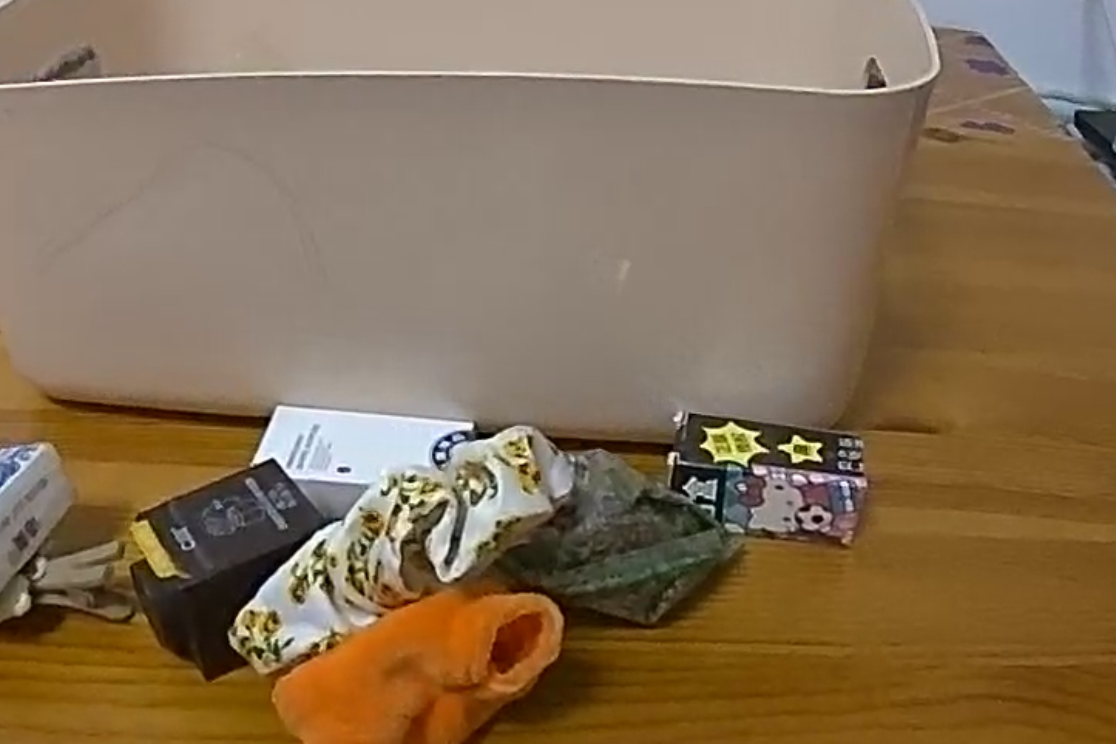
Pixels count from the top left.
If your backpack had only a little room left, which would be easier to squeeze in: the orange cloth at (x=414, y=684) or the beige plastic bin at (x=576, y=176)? the orange cloth
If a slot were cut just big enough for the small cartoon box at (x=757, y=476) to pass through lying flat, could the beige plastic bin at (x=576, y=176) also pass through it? no
